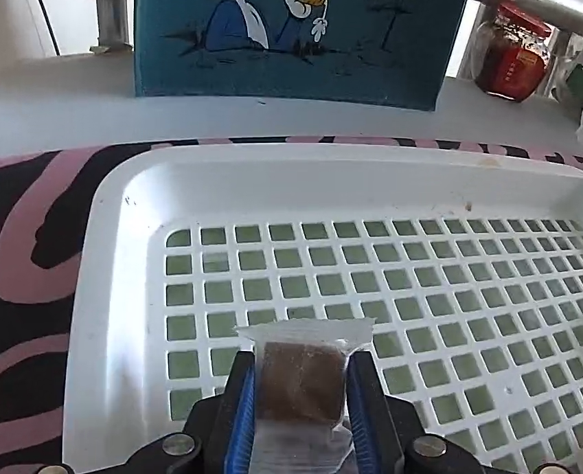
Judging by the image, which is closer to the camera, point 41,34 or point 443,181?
point 443,181

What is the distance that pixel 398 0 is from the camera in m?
0.29

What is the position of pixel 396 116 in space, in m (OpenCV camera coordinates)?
(0.086, -0.100, 0.331)

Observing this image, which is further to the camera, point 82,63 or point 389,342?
point 82,63

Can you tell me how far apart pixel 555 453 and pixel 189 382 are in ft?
0.48

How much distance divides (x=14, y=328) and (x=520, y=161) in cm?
28.6

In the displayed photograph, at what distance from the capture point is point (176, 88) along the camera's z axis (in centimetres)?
30.1

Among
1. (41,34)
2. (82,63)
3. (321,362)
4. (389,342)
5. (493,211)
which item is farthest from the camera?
(41,34)

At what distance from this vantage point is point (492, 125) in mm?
354

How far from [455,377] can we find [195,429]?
111 mm

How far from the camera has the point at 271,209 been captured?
201 mm

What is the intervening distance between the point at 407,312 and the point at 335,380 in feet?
0.23

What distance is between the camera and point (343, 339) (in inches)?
4.66

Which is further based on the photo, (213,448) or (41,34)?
(41,34)

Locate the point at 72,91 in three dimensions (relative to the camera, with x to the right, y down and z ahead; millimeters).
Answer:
(-176, -119, 294)

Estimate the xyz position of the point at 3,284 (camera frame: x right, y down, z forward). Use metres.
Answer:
(-0.134, 0.020, 0.162)

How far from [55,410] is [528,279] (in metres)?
0.23

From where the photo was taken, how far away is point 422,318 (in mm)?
172

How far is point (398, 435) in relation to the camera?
0.08m

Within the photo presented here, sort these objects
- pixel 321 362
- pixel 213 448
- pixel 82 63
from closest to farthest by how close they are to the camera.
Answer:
pixel 213 448
pixel 321 362
pixel 82 63

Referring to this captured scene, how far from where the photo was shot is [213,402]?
0.317 feet

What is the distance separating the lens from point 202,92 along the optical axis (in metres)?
0.31

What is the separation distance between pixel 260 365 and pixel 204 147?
0.12 m
